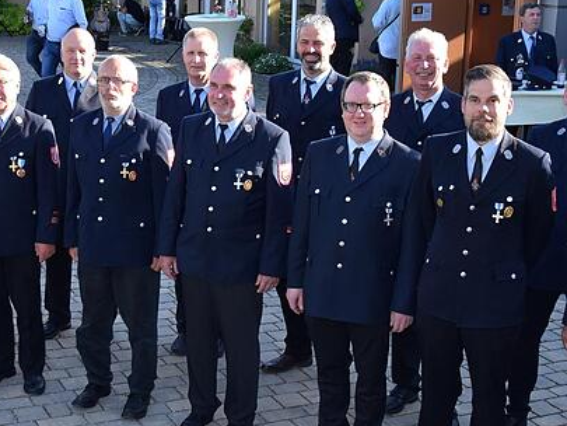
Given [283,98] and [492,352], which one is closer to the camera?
[492,352]

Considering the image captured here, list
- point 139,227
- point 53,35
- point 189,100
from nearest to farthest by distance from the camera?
1. point 139,227
2. point 189,100
3. point 53,35

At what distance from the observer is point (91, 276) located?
5.71 metres

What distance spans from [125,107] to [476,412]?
7.67 ft

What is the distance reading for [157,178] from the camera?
5.62 m

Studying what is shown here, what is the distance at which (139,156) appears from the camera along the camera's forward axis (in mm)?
5569

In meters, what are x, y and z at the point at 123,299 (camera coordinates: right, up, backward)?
(-0.85, -0.46, -5.75)

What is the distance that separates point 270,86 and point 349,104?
1.85 m

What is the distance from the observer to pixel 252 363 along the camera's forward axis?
18.1ft

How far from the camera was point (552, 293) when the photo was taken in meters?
5.31

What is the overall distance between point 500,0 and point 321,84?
327 inches

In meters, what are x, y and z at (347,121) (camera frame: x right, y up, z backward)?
(0.29, 0.41, -4.90)

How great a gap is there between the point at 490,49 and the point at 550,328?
7.30 m

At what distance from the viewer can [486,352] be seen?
15.4 feet

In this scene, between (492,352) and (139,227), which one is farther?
(139,227)

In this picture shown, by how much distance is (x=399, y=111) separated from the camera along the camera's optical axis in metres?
6.01

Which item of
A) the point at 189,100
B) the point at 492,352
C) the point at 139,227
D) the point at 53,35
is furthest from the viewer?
the point at 53,35

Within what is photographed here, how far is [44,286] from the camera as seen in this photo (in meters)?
7.99

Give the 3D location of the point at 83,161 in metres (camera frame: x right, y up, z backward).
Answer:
(-1.05, 0.27, -5.63)

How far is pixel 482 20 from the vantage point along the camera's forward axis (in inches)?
550

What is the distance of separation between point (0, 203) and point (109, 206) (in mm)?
673

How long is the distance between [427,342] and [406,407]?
135 cm
